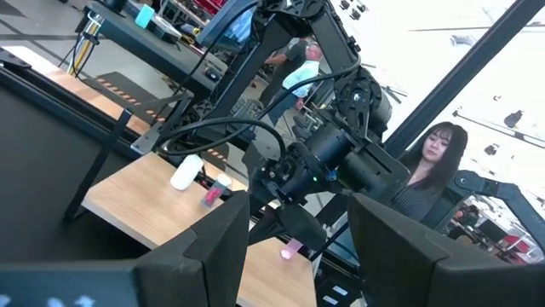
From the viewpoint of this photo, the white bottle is four hundred seventy-five millimetres away.
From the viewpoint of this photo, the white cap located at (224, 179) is five hundred five millimetres away.
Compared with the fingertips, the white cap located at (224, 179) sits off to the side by one hundred four millimetres left.
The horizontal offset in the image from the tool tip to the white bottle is one hundred sixty millimetres left.
